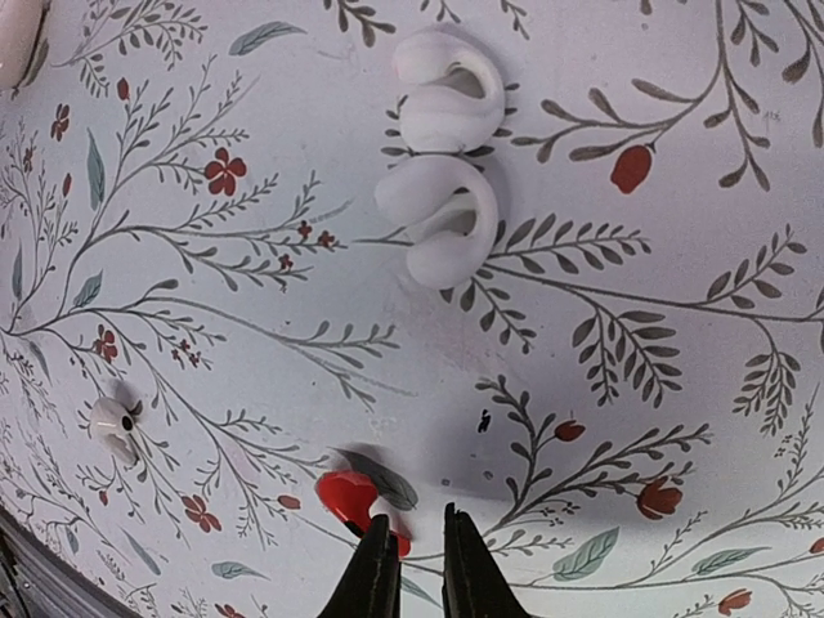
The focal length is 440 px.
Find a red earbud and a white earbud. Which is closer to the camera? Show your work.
Red earbud: pixel (348, 492), depth ~ 10.7 cm
White earbud: pixel (416, 192), depth ~ 8.2 cm
Comparison: 8.2 < 10.7
Answer: white earbud
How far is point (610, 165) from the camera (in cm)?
8.2
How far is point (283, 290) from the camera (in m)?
0.110
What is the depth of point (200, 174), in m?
0.112
